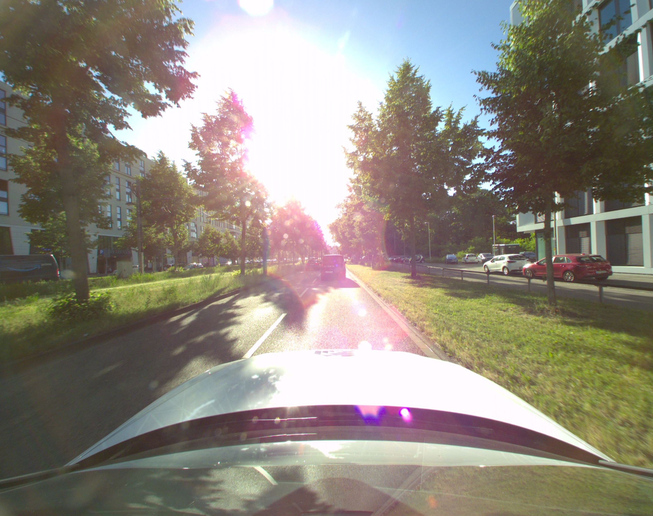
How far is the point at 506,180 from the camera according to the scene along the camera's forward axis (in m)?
6.26

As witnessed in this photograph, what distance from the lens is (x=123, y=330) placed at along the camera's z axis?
516 centimetres

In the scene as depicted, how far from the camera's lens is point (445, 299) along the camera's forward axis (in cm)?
788

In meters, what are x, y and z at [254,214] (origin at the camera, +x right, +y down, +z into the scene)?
(-5.17, -2.81, 16.40)

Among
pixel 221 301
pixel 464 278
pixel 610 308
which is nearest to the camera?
pixel 610 308

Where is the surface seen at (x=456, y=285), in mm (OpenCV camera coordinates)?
(5766, 1318, 11274)

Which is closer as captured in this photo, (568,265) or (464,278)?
(568,265)

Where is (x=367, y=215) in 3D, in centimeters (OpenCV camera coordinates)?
(380, -428, 2573)

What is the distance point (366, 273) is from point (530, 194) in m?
16.3

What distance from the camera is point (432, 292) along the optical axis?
973 centimetres

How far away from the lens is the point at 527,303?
22.4 feet

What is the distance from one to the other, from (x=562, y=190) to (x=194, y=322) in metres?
9.36

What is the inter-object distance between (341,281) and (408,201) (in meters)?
6.54

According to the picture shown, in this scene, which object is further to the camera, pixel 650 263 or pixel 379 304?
pixel 650 263

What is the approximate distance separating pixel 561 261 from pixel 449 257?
80.3 feet

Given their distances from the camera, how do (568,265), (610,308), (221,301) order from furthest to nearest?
(568,265) > (221,301) > (610,308)

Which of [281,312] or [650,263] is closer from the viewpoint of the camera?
[281,312]

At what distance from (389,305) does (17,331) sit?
797 cm

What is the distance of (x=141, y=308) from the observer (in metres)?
6.65

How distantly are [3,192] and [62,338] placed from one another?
4691 cm

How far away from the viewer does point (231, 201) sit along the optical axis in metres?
15.8

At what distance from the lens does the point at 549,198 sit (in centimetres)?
592

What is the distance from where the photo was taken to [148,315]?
6.17m
